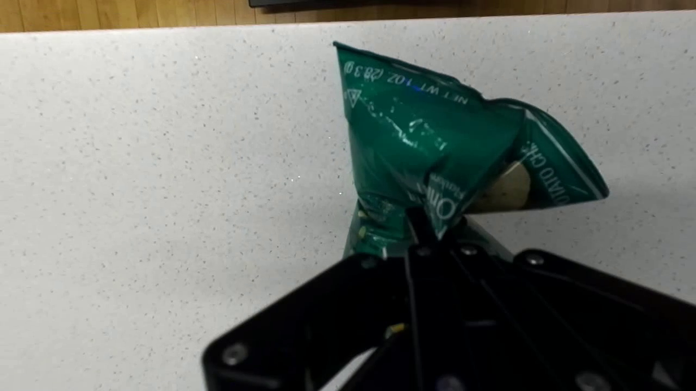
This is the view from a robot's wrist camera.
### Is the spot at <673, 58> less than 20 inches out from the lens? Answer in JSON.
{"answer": true}

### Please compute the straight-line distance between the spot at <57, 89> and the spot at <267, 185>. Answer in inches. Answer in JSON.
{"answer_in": 8.1}

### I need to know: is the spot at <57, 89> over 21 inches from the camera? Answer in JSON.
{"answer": false}

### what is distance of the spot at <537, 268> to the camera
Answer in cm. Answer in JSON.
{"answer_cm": 11.3}

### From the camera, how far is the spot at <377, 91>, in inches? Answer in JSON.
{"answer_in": 6.0}

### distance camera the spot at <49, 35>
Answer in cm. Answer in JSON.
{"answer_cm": 34.8}

